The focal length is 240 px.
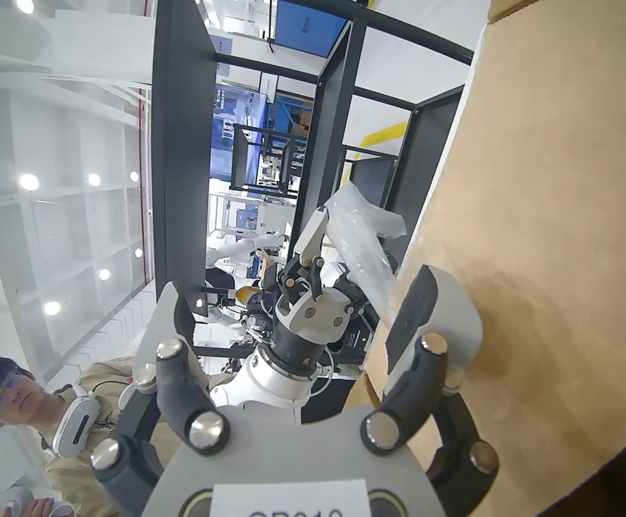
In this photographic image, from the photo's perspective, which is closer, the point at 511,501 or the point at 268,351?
the point at 511,501

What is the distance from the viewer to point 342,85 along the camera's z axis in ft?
1.46

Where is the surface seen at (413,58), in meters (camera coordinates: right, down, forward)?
(0.681, -1.318, 1.472)

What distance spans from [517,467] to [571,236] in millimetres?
86

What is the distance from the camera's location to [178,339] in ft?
0.26

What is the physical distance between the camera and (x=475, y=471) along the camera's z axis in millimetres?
58

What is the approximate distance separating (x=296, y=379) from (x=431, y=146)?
0.75 m

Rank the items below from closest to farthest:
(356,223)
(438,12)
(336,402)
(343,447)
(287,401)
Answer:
(343,447) < (356,223) < (287,401) < (336,402) < (438,12)

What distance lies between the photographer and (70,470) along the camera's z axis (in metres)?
0.53

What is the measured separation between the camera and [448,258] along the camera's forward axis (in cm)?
12.4

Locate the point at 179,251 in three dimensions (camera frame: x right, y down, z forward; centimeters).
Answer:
(-32.3, -1.7, 58.6)

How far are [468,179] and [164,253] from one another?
1.830 feet

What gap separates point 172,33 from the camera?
388mm

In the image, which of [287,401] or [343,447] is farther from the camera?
[287,401]

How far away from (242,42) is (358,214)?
4262 millimetres

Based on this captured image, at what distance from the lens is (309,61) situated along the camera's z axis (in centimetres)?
329.3

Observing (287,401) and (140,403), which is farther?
(287,401)

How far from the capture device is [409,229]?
753 mm

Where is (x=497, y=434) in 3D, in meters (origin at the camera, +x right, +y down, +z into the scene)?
(0.077, 0.071, 0.092)

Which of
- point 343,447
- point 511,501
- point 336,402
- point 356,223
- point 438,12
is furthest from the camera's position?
point 438,12

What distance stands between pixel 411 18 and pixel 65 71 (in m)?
4.00

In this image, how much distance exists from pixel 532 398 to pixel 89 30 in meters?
4.52

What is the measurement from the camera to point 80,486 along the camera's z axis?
0.50 m
